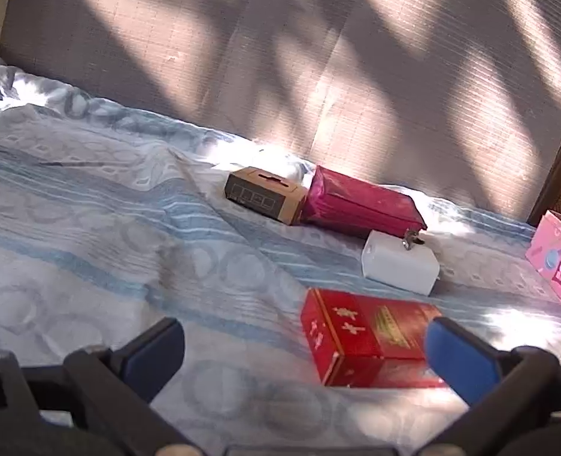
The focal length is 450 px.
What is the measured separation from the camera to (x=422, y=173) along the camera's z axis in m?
0.566

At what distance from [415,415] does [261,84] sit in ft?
1.358

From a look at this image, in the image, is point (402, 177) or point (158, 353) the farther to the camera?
point (402, 177)

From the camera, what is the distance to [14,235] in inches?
8.75

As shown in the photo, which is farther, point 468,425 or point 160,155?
point 160,155

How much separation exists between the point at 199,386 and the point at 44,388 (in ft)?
0.335

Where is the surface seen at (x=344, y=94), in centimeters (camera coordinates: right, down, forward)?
(7.6, -16.0, 51.7)

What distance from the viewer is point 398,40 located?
0.489 meters

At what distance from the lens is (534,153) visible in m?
0.557

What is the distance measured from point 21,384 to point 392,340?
18.7cm

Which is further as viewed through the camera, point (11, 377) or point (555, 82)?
point (555, 82)

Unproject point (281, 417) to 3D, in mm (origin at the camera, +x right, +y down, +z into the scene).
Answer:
(0, 81, 178)

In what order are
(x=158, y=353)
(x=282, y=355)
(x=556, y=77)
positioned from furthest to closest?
(x=556, y=77), (x=282, y=355), (x=158, y=353)

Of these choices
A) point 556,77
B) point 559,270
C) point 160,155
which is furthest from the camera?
point 556,77

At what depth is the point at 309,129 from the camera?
53.5 cm

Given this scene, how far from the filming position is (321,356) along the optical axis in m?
0.214

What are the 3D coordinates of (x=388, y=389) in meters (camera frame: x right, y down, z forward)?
(0.055, 0.084, 0.217)

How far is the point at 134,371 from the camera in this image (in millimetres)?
103

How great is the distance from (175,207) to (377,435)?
0.667 feet

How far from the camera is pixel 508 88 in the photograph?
0.520 metres

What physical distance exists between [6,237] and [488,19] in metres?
0.560

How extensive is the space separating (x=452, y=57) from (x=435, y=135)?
104 mm

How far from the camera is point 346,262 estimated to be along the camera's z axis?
34.5cm
